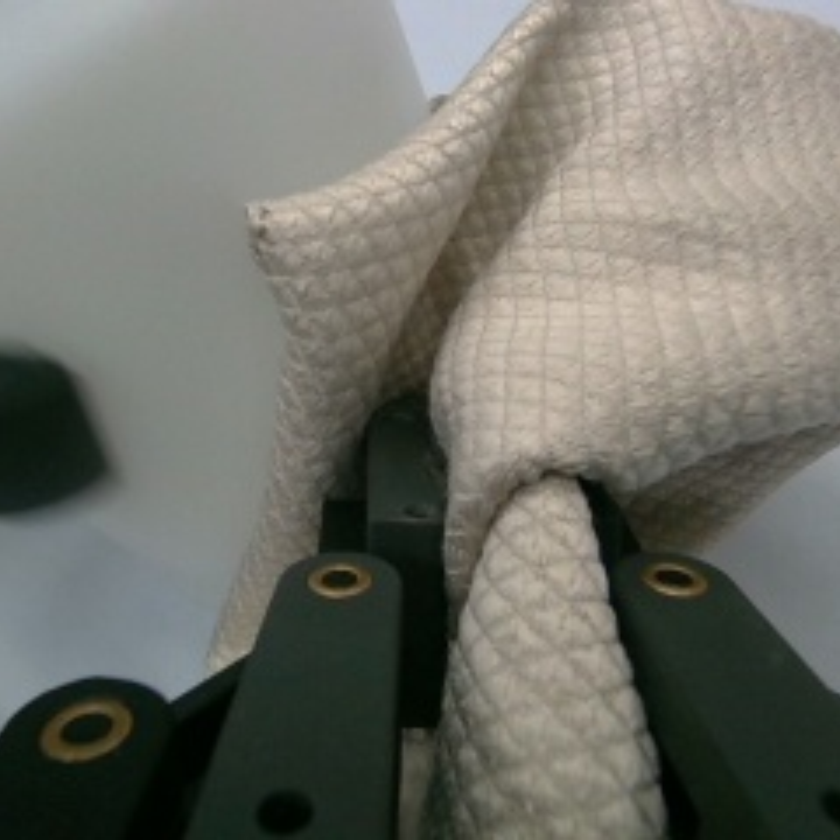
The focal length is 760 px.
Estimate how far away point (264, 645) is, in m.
0.07
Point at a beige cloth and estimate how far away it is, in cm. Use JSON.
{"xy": [635, 330], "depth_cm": 8.6}
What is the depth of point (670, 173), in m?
0.09
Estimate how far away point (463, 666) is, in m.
0.07
